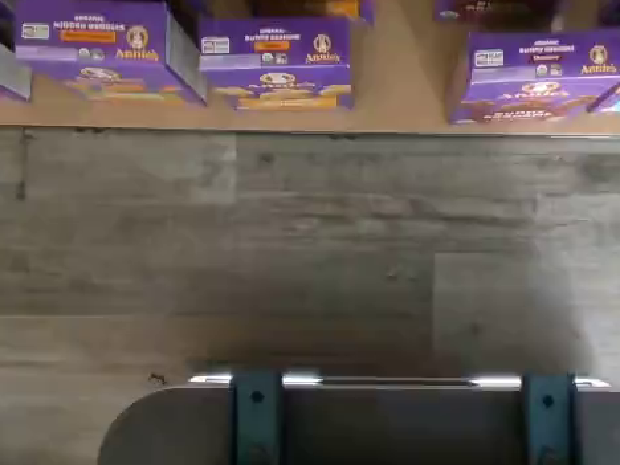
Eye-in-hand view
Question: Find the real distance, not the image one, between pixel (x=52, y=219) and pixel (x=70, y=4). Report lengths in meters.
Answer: 0.356 meters

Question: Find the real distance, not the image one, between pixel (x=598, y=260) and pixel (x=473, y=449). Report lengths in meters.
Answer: 0.411 meters

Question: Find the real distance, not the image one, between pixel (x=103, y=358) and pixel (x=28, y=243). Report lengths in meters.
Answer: 0.175 meters

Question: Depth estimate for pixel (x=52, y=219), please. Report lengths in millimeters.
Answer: 1033 millimeters

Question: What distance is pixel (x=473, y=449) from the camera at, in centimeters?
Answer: 65.7 centimeters

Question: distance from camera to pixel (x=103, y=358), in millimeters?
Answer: 1019 millimeters

